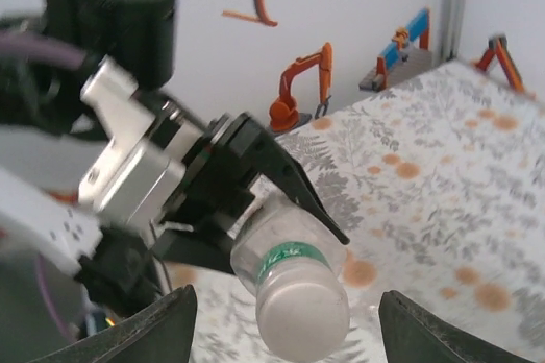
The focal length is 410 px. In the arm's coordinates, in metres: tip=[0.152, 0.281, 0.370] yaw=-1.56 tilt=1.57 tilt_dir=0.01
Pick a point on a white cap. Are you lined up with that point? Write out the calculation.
White cap: pixel (302, 298)
Spot straight below the gripper: (299, 332)
Offset right in the picture: about 0.003 m
Offset up in the picture: about 0.010 m
Picture right, in the arm's axes = (cos(yaw), sin(yaw)) = (cos(-1.56), sin(-1.56)) = (0.011, -1.000)
Picture up, in the arm's axes = (-sin(yaw), cos(yaw)) = (1.000, 0.011)
Move = offset right * picture right + offset up * picture up = 0.003 * (0.011, -1.000) + 0.010 * (1.000, 0.011) = (0.010, -0.003) m
Target = tip + move = (0.152, 0.281) + (0.010, -0.003) = (0.162, 0.278) m
Length of the move = sqrt(0.010^2 + (-0.003)^2) = 0.010 m
Lined up (within 0.02 m)? 0.010 < 0.02, so yes
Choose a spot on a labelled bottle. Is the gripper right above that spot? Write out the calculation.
Labelled bottle: pixel (288, 259)
Spot straight below the gripper: (299, 332)
Offset right in the picture: about -0.005 m
Offset up in the picture: about 0.037 m
Picture right, in the arm's axes = (cos(yaw), sin(yaw)) = (cos(-1.56), sin(-1.56)) = (0.011, -1.000)
Picture up, in the arm's axes = (-sin(yaw), cos(yaw)) = (1.000, 0.011)
Move = offset right * picture right + offset up * picture up = -0.005 * (0.011, -1.000) + 0.037 * (1.000, 0.011) = (0.037, 0.005) m
Target = tip + move = (0.152, 0.281) + (0.037, 0.005) = (0.189, 0.286) m
Length of the move = sqrt(0.037^2 + 0.005^2) = 0.037 m
Lined up (within 0.02 m)? 0.037 >= 0.02, so no
